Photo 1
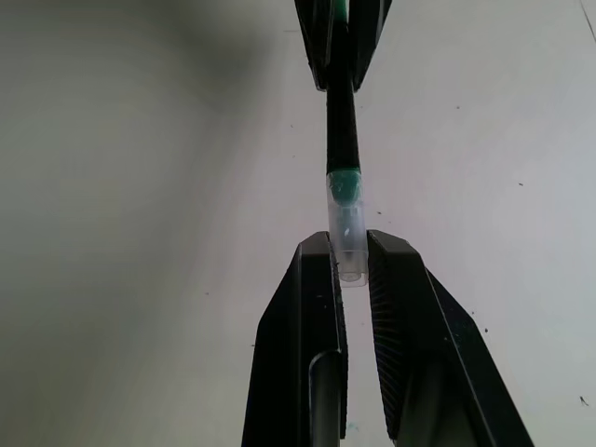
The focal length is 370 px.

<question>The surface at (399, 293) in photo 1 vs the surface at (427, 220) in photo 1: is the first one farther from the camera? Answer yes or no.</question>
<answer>No</answer>
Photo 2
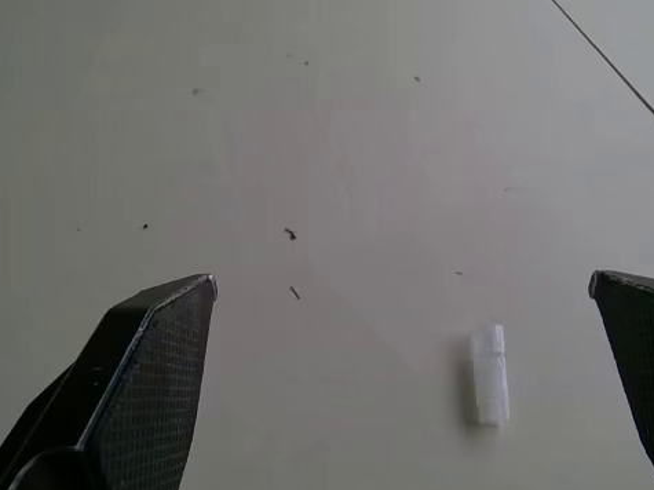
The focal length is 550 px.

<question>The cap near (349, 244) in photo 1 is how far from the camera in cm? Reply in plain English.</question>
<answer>The range from the camera to the cap near (349, 244) in photo 1 is 9.2 cm.</answer>
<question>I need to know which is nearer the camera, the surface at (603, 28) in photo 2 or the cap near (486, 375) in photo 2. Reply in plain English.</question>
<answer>Weighing the surface at (603, 28) in photo 2 against the cap near (486, 375) in photo 2 for camera distance, the nearer is the cap near (486, 375) in photo 2.</answer>
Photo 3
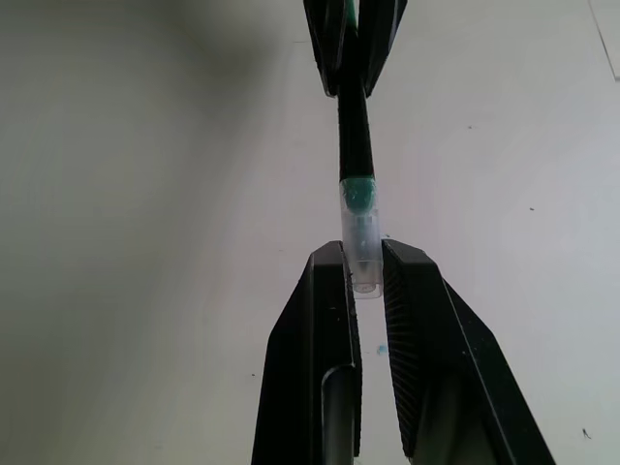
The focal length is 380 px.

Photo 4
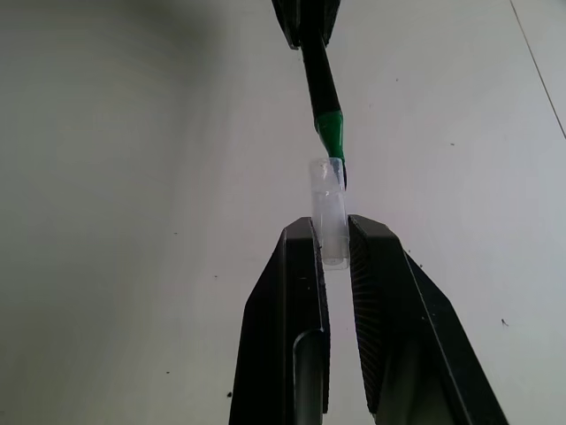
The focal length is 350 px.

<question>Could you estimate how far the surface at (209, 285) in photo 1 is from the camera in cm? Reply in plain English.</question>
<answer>Measured from the camera, the surface at (209, 285) in photo 1 is 13.6 cm away.</answer>
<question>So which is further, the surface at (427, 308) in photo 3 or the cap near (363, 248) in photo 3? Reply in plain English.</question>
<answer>Comparing the cap near (363, 248) in photo 3 and the surface at (427, 308) in photo 3, the more distant object is the cap near (363, 248) in photo 3.</answer>
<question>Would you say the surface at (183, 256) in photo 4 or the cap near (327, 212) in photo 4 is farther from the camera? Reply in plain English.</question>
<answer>Of the surface at (183, 256) in photo 4 and the cap near (327, 212) in photo 4, the more distant from the viewpoint is the surface at (183, 256) in photo 4.</answer>
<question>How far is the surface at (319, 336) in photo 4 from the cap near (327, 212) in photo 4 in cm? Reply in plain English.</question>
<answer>Between the surface at (319, 336) in photo 4 and the cap near (327, 212) in photo 4, the distance is 4.3 cm.</answer>
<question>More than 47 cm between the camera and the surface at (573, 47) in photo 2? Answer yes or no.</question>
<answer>No</answer>
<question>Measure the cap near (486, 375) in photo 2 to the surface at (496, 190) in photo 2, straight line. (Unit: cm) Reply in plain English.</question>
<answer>Straight-line distance, the cap near (486, 375) in photo 2 to the surface at (496, 190) in photo 2: 7.9 cm.</answer>
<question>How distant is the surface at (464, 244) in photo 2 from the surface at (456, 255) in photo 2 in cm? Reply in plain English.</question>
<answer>In the real scene, the surface at (456, 255) in photo 2 and the surface at (464, 244) in photo 2 are separated by 0.6 cm, point to point.</answer>
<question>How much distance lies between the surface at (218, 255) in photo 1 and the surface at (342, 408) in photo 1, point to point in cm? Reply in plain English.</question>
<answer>A string stretched from the surface at (218, 255) in photo 1 to the surface at (342, 408) in photo 1 would measure 9.0 cm.</answer>
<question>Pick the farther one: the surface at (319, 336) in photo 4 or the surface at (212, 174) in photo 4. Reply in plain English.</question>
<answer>Seen from the camera, of the surface at (319, 336) in photo 4 and the surface at (212, 174) in photo 4 the further one is the surface at (212, 174) in photo 4.</answer>
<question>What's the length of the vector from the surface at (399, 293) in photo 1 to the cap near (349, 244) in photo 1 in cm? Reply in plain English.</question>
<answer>The segment joining the surface at (399, 293) in photo 1 and the cap near (349, 244) in photo 1 has a length of 2.6 cm.</answer>
